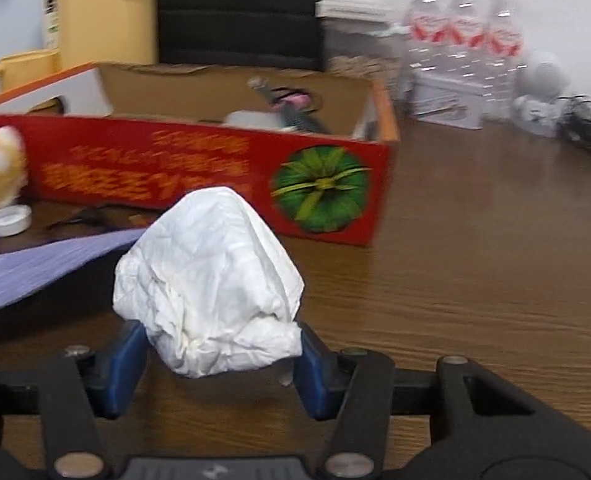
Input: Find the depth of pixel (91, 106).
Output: 47.1 centimeters.
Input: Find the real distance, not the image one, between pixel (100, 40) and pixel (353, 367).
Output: 56.2 centimeters.
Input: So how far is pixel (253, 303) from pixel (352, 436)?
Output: 5.4 centimeters.
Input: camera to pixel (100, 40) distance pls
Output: 51.0 centimeters.
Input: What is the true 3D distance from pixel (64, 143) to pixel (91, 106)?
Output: 21.8 centimeters.
